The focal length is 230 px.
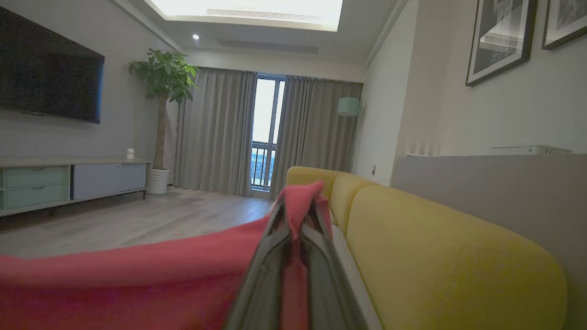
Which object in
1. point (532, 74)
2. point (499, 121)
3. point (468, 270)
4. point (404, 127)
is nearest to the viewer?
point (468, 270)

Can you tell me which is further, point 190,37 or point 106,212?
point 190,37

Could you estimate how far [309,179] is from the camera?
275.4 cm

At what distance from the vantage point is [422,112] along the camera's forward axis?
1.672 meters

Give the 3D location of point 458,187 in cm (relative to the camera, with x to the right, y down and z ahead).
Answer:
(70.4, 1.7, 95.1)

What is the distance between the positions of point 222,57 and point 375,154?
2990 millimetres

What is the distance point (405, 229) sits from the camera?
0.704 meters

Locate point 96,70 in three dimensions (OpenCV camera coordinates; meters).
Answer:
(-2.033, -1.163, 2.239)

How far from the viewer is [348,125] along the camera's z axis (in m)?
3.594

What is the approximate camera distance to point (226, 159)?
379.9cm

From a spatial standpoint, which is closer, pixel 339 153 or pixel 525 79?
pixel 525 79

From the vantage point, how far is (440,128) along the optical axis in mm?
1627

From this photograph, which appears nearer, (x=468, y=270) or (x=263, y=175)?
(x=468, y=270)

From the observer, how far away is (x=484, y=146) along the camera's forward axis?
1.171 m

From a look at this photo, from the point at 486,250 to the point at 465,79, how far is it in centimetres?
135.6

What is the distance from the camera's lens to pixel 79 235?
1624 mm

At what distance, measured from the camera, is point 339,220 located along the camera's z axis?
1.791m

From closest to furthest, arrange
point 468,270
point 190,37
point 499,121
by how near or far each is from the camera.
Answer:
point 468,270 < point 499,121 < point 190,37

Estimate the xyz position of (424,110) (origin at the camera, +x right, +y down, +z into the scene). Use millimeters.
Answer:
(978, -544, 1670)

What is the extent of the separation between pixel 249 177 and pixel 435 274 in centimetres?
346.4

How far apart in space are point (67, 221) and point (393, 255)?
2492 mm

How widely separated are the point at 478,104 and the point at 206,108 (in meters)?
3.630

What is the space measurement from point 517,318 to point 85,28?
355.9 cm
